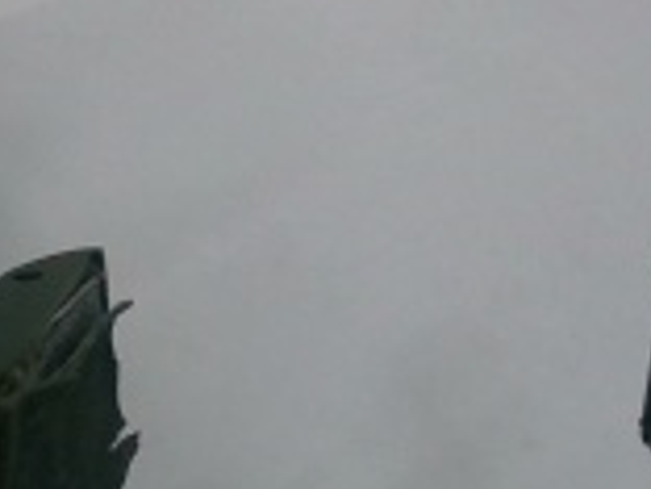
Depth to the spot at <285, 85>, please.
About 21.5 cm.
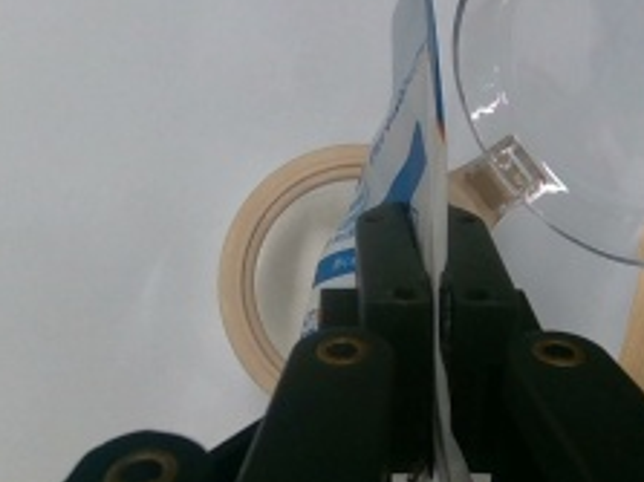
Depth to the spot at <125, 212>, please.
About 26.5 cm.
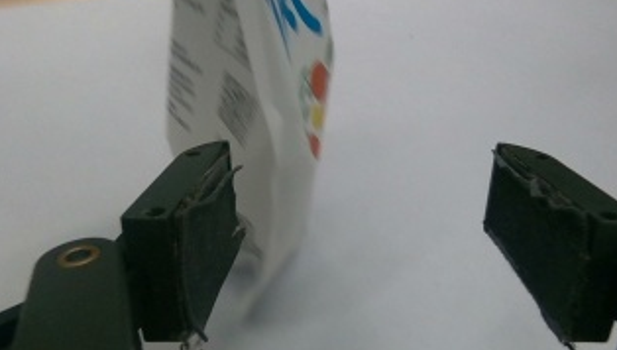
Depth to the spot at <576, 158>, please.
About 25.2 cm.
